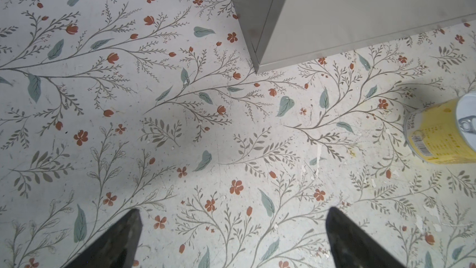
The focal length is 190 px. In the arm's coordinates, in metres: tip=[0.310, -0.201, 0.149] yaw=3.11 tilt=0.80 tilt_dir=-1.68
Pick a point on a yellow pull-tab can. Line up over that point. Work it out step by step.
Yellow pull-tab can: pixel (442, 135)
Spot straight below the gripper: (221, 197)
Offset right in the image ≈ 0.260 m
Offset up in the image ≈ 0.062 m
Image right, in the arm's axes = (cos(yaw), sin(yaw)) = (cos(3.11), sin(3.11)) = (-1.000, 0.032)
Image up, in the arm's axes = (-sin(yaw), cos(yaw)) = (-0.032, -1.000)
Move = offset right × image right + offset up × image up = 0.260 × (-1.000, 0.032) + 0.062 × (-0.032, -1.000) = (-0.262, -0.054) m
Target = tip + move = (0.310, -0.201) + (-0.262, -0.054) = (0.048, -0.255) m
Length of the move = √((-0.262)² + (-0.054)²) = 0.268 m
Lined up before the move (within 0.02 m)? 0.268 ≥ 0.02, so no
